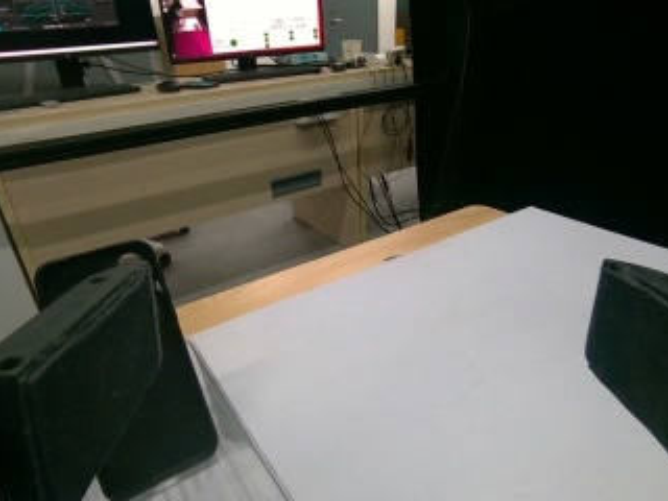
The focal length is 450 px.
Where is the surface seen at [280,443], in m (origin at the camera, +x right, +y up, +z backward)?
(-0.040, -0.144, -0.336)

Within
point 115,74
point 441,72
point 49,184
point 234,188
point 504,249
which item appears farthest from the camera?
point 115,74

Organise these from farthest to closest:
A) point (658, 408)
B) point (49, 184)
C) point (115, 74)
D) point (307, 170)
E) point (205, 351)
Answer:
point (115, 74)
point (307, 170)
point (49, 184)
point (205, 351)
point (658, 408)

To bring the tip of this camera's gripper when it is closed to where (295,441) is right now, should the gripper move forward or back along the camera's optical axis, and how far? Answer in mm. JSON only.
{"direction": "forward", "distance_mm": 224}

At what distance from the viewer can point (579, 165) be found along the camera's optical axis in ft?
4.255

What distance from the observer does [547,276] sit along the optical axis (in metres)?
0.526

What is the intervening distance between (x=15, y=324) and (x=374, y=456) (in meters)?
1.358

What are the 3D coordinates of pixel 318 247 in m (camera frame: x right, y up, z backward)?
(-0.073, 0.015, -2.049)

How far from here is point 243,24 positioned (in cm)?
166.9

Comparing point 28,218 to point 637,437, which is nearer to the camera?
point 637,437

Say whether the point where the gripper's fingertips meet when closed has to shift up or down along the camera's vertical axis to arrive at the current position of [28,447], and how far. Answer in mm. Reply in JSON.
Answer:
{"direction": "down", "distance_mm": 17}

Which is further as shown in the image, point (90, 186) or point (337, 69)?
point (337, 69)

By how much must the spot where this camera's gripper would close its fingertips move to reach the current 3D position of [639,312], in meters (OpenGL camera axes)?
(0.046, -0.003, 0.035)

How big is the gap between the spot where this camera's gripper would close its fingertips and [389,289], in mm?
412

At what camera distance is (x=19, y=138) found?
1143 millimetres

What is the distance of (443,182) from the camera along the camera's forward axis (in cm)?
160.5

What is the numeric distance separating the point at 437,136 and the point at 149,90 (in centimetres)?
96.6

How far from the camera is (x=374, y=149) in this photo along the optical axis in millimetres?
1800

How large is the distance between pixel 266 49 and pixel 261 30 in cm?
6.7

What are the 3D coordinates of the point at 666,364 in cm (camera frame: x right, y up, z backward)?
(5.4, -1.8, -7.4)

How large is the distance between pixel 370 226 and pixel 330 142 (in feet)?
1.646

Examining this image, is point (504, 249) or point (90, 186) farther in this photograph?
point (90, 186)

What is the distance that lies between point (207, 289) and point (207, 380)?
151.3 cm

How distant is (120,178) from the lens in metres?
1.334

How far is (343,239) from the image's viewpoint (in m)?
2.035

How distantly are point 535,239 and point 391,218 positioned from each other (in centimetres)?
161.2

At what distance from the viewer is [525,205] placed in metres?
1.494
